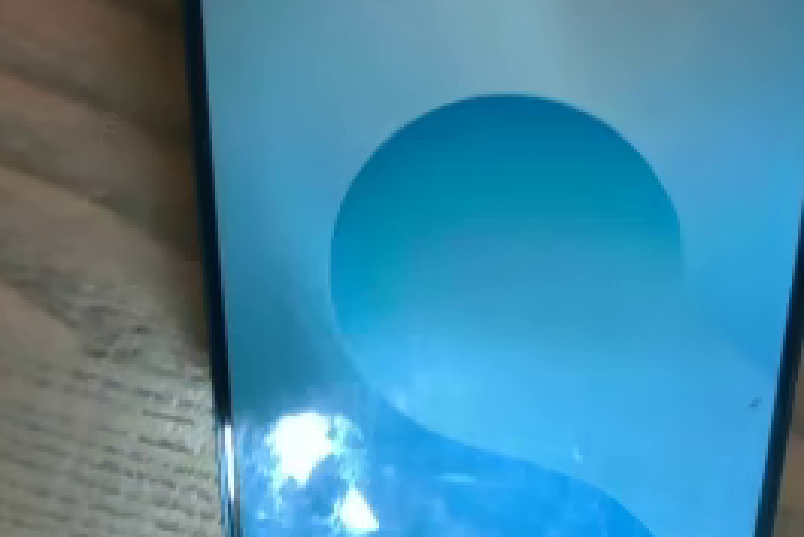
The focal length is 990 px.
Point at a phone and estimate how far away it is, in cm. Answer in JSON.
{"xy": [520, 34], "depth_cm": 11.1}
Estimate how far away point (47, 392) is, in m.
0.138
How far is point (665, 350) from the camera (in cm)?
12.5
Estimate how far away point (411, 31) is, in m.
0.111
